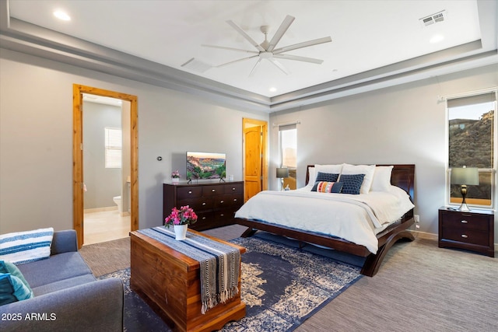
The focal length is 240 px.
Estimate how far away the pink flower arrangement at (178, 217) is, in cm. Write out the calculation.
Edge pixels: (165, 218), (197, 218)
True size ~ 28.9 cm
Apparent size = 197 - 165 = 32 px
Depth = focal length * true size / apparent size = 240 * 28.9 / 32 = 216.8 cm
